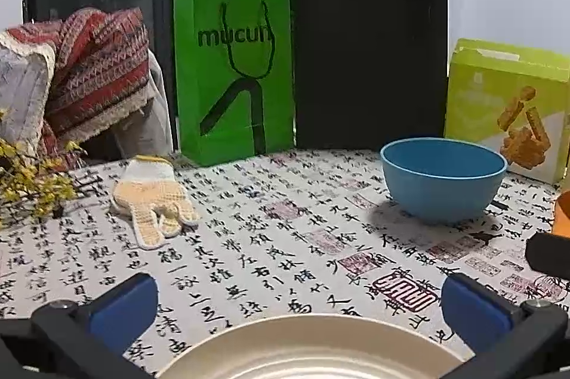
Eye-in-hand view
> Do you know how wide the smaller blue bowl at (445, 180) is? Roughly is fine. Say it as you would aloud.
thirteen centimetres
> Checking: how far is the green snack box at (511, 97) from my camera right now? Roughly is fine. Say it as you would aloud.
sixty-three centimetres
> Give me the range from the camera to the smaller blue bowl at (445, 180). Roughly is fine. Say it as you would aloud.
forty-four centimetres
